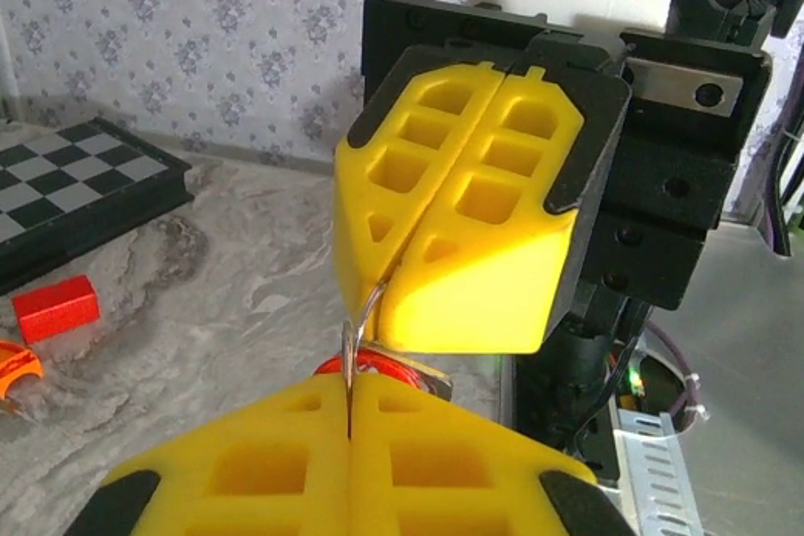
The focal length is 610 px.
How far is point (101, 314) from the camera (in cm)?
51.8
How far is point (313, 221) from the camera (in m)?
0.656
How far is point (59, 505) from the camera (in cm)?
37.5
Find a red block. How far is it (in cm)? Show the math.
Position in the image: (54, 309)
Edges: (50, 286), (64, 330)
Span in pixels = √((64 − 50)² + (330 − 286)²) = 46 px
Actual span ≈ 3.8 cm
Distance from the camera = focal length × actual span ÷ span in pixels = 610 × 3.8 ÷ 46 = 50.4 cm
